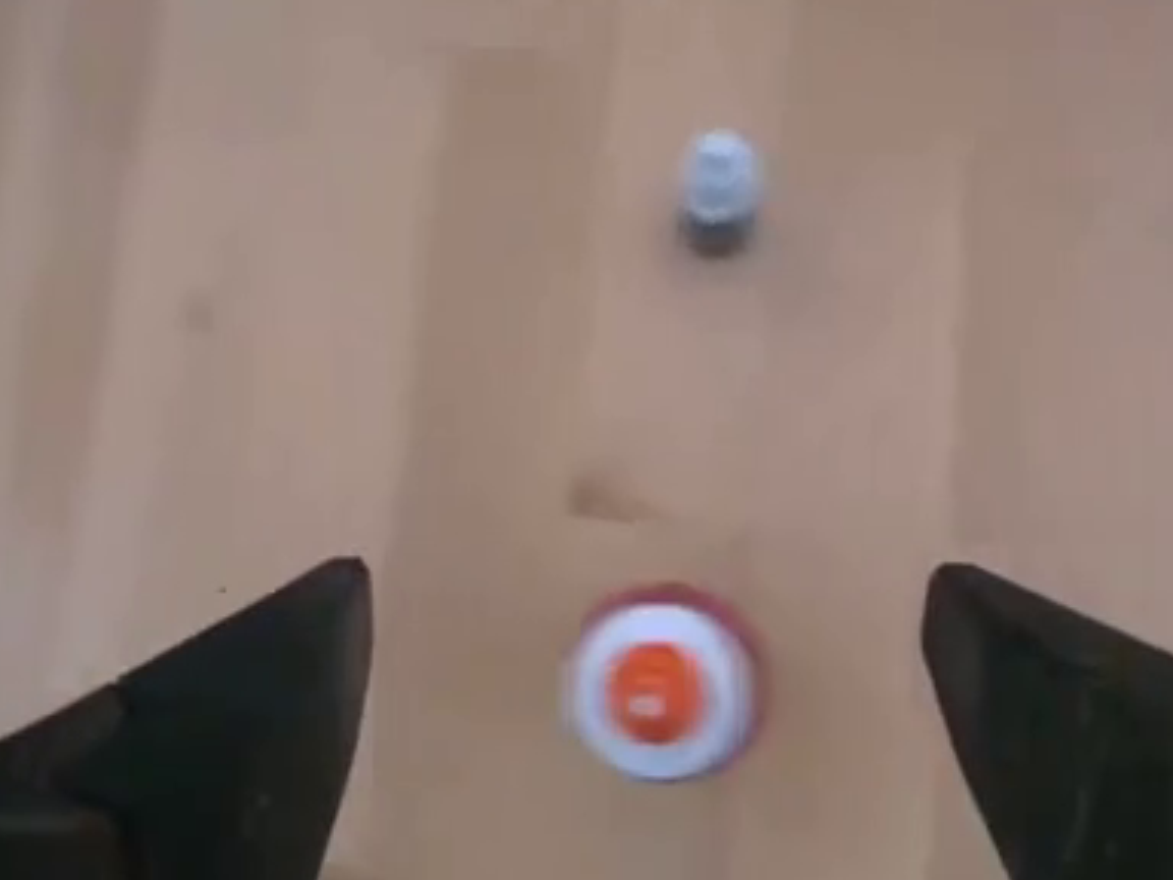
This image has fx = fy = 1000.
Edge to edge, the tiny white-capped vial at (x=719, y=184) spans 2 cm.
The depth of the red bottle at (x=655, y=685) is 15 cm.
The distance from the camera to the tiny white-capped vial at (x=719, y=184) is 23 cm.
From the red bottle at (x=655, y=685) to the tiny white-capped vial at (x=719, y=184) it is 13 cm.
